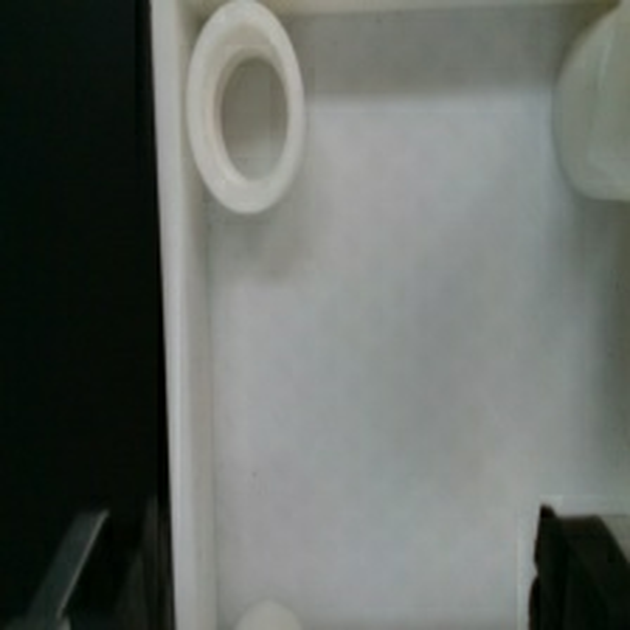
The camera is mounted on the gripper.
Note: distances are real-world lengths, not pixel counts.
How far is pixel (538, 493) to pixel (167, 167)? Round it.
approximately 14 cm

How far is pixel (215, 57) to pixel (566, 479)? Round it.
approximately 14 cm

How far is pixel (510, 431) to pixel (397, 549)? Round it.
approximately 5 cm

Let me know how far beyond pixel (167, 167) pixel (397, 549) sits along the viewing direction. Round it.
approximately 3 cm

Estimate the camera's range to pixel (538, 493). Round it.
approximately 16 cm

I want to know how far pixel (566, 479) is from the camera. Round it.
approximately 16 cm

